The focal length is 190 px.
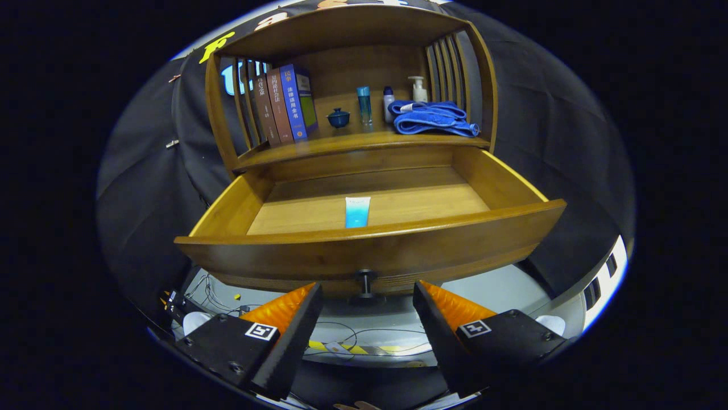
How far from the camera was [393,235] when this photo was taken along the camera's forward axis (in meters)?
0.13

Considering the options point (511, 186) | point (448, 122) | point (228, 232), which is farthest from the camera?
point (448, 122)

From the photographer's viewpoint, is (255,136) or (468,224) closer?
(468,224)

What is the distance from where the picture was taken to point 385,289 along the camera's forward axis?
6.93 inches

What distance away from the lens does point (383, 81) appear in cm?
45.8

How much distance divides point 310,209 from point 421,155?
29.7 cm

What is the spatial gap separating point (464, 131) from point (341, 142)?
0.828 feet

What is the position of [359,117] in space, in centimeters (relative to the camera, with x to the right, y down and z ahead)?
(-3.1, -36.8, 54.9)

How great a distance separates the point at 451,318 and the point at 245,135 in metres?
0.51

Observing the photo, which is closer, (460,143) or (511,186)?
(511,186)

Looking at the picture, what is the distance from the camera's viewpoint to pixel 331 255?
5.59 inches

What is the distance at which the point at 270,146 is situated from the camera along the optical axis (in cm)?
42.3

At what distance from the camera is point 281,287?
179mm

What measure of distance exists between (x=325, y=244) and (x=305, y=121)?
1.475 feet

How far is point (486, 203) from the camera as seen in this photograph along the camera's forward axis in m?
0.32

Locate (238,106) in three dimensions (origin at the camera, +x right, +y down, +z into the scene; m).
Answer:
(-0.302, -0.284, 0.279)

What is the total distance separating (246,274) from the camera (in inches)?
6.55

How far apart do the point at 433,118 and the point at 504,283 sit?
0.88 meters

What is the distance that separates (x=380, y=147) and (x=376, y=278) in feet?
0.79

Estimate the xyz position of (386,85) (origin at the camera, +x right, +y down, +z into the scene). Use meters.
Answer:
(0.059, -0.475, 0.470)

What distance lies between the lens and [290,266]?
0.499 ft

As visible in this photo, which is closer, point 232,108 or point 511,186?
point 511,186

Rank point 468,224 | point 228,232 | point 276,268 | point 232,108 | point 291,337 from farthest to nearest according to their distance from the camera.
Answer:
point 232,108 → point 228,232 → point 276,268 → point 468,224 → point 291,337
